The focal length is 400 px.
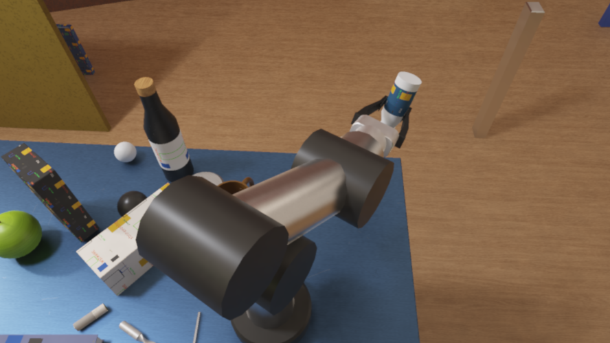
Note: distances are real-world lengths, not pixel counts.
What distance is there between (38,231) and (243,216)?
0.55 m

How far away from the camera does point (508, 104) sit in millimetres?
2232

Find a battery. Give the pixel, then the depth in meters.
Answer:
(90, 317), 0.640 meters

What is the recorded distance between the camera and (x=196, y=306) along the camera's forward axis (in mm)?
662

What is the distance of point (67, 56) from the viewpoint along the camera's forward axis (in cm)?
176.8

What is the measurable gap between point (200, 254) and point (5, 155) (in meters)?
0.51

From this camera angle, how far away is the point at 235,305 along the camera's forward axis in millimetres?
361

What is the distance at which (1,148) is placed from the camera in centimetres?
89.4

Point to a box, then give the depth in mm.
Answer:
(51,190), 638 mm

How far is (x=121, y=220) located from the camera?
684mm

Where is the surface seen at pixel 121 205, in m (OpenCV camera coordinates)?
(-0.333, 0.061, 0.731)

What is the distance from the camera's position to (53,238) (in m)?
0.75

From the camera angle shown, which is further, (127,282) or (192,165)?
(192,165)

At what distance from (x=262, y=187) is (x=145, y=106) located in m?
0.37

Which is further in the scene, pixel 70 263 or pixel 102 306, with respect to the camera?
pixel 70 263

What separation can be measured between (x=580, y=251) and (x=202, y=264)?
5.955 ft

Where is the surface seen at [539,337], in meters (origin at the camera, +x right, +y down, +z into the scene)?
(0.839, 0.595, 1.446)

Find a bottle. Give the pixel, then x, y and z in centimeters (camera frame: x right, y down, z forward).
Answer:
[400,98], at (16.8, -12.9, 71.5)

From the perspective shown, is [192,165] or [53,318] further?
[192,165]

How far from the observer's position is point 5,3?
1590mm

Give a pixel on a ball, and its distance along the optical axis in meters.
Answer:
(125, 152), 0.833 meters
